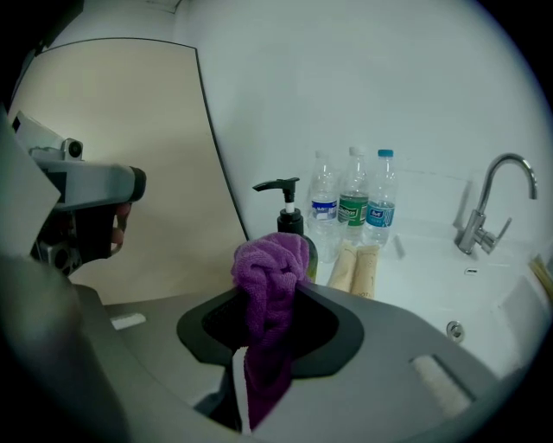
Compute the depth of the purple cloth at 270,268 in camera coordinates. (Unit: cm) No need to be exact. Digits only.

9

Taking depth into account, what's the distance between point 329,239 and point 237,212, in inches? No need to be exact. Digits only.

18

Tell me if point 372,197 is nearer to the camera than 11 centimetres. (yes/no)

No.

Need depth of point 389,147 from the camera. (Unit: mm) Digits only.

238

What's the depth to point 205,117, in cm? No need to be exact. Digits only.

46

